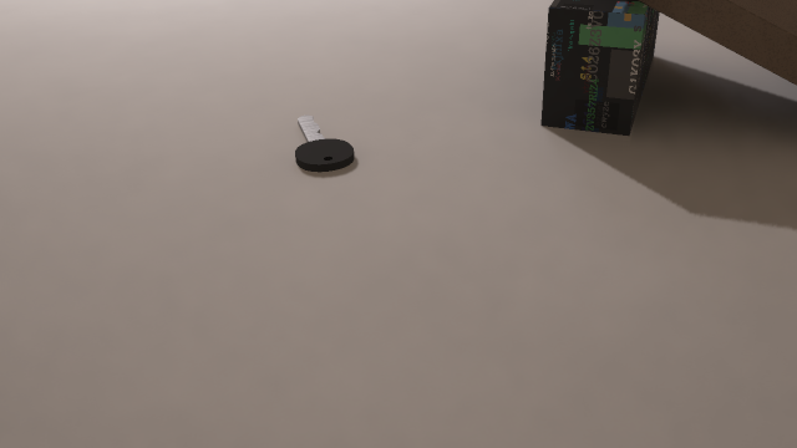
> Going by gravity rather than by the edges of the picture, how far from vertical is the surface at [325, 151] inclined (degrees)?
around 89°
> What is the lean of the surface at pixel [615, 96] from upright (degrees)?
around 0°
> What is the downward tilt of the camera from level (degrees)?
around 31°
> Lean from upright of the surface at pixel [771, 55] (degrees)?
around 0°
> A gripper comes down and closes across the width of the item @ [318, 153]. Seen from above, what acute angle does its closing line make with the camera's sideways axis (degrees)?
around 7°
